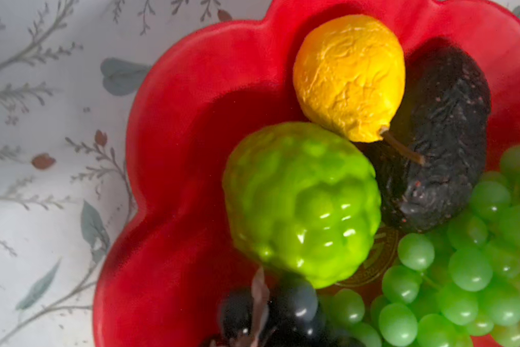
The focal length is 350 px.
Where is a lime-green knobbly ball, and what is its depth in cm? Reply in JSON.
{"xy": [300, 186], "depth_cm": 12.8}
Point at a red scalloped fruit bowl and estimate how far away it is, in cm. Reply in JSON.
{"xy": [214, 92], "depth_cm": 15.6}
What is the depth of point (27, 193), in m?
0.168
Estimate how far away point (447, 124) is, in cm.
16.2
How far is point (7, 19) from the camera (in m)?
0.164
